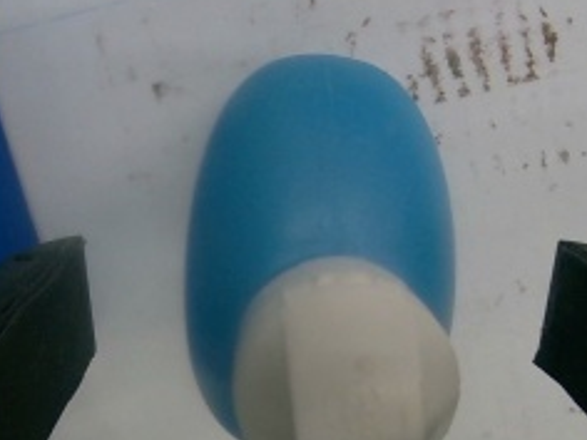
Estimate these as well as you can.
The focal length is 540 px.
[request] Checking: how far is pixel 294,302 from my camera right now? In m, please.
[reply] 0.077
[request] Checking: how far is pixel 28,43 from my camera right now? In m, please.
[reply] 0.235
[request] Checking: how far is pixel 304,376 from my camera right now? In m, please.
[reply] 0.071
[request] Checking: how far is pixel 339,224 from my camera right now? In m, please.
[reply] 0.092
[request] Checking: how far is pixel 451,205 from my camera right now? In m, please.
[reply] 0.271
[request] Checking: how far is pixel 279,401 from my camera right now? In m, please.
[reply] 0.073
